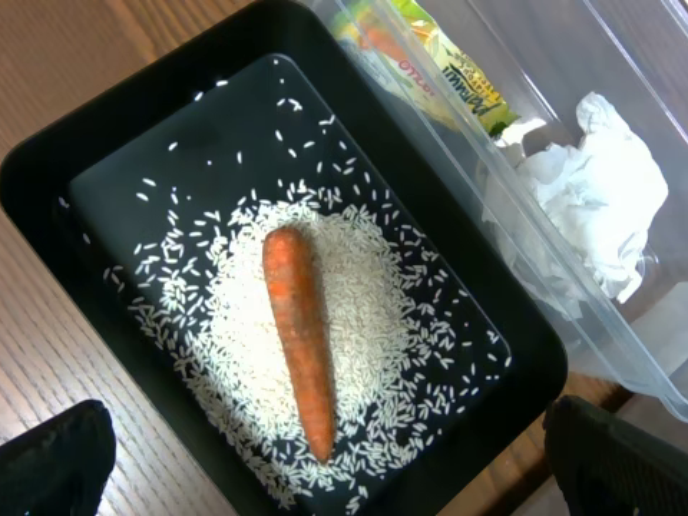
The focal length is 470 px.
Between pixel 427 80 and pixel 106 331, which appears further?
pixel 106 331

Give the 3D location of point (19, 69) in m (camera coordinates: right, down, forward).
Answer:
(-0.187, -0.109, 0.259)

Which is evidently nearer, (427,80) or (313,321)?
(427,80)

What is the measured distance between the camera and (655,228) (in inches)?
12.14

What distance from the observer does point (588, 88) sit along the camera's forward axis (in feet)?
1.00

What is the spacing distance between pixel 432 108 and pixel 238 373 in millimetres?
173

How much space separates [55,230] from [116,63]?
106 mm

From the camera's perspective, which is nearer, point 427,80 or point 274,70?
point 427,80

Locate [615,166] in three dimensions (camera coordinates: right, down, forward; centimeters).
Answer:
(16.6, -5.6, 29.0)

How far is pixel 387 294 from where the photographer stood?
0.28 m

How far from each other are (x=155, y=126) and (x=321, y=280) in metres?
0.13

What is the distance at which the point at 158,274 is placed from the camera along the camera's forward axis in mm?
258

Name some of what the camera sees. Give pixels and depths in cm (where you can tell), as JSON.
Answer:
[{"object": "white tissue", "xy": [595, 194], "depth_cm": 28.6}, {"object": "orange carrot", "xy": [300, 337], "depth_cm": 24.7}, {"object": "black tray", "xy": [35, 187], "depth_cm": 23.4}, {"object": "yellow wrapper", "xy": [442, 60]}]

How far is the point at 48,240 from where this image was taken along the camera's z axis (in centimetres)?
23.3

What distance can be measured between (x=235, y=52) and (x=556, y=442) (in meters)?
0.26

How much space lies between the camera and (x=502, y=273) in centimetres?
26.2

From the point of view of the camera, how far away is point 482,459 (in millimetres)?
248

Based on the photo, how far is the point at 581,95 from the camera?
311 millimetres
